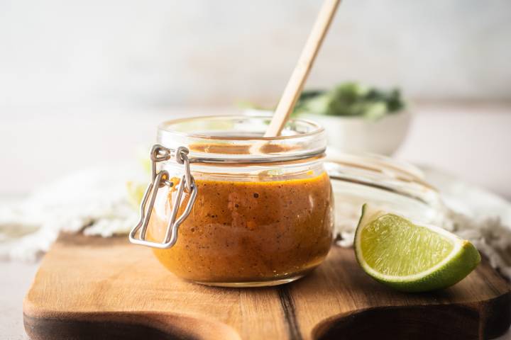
To grasp the lime wedge at column 411, row 252, the gripper must open about 3.2 cm.
For the metal wire clasp at column 153, row 191 versus the white ceramic bowl at column 365, row 132, closer to the camera is the metal wire clasp.
The estimated length of the jar neck at column 241, row 140 is 8.0 cm.
